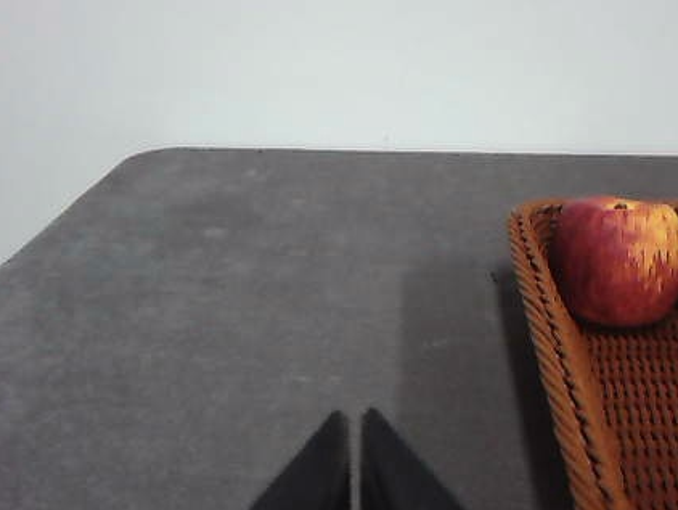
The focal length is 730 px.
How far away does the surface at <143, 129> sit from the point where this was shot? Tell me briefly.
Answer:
In this image, the depth of the surface at <143, 129> is roughly 74.6cm.
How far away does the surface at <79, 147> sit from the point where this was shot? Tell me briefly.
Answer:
In this image, the depth of the surface at <79, 147> is roughly 75.9cm.
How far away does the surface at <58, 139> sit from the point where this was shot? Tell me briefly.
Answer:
In this image, the depth of the surface at <58, 139> is roughly 75.7cm.
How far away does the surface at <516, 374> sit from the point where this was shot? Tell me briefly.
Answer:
In this image, the depth of the surface at <516, 374> is roughly 38.7cm.
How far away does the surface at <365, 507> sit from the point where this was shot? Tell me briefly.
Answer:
In this image, the depth of the surface at <365, 507> is roughly 11.1cm.
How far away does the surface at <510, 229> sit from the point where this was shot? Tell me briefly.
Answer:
In this image, the depth of the surface at <510, 229> is roughly 41.5cm.
